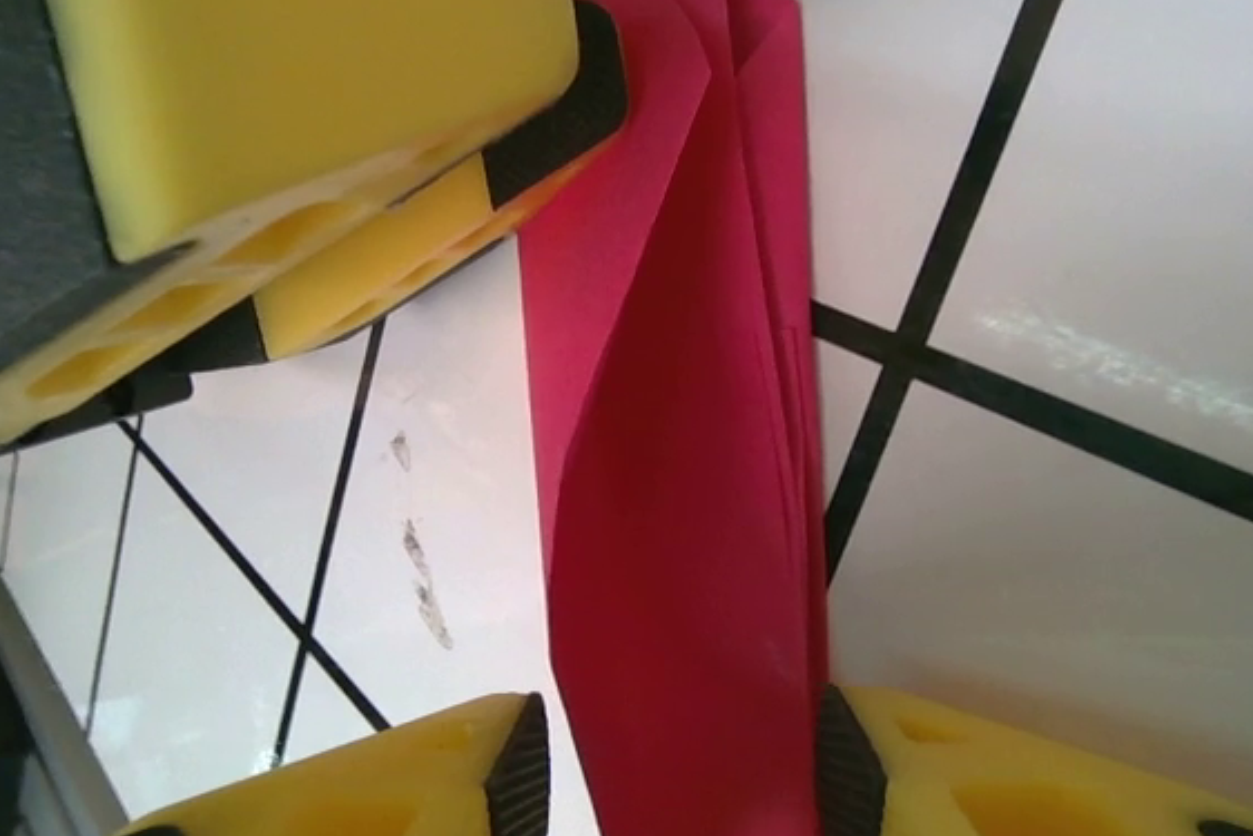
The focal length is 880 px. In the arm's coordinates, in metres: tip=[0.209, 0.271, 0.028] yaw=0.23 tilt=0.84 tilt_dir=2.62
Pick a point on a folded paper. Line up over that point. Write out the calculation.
Folded paper: at (687, 538)
Going straight down, the gripper lands at: (761, 706)
Error right in the picture ~ -0.009 m
Error up in the picture ~ 0.020 m
Picture right, in the arm's axes = (cos(yaw), sin(yaw)) = (cos(0.23), sin(0.23)) = (0.974, 0.228)
Picture up, in the arm's axes = (-sin(yaw), cos(yaw)) = (-0.228, 0.974)
Move = error right * picture right + error up * picture up = -0.009 * (0.974, 0.228) + 0.020 * (-0.228, 0.974) = (-0.013, 0.017) m
Goal = tip + move = (0.209, 0.271) + (-0.013, 0.017) = (0.196, 0.288) m
Length of the move = sqrt((-0.013)**2 + 0.017**2) = 0.021 m
Already lined up (within 0.02 m)? 0.021 >= 0.02, so no
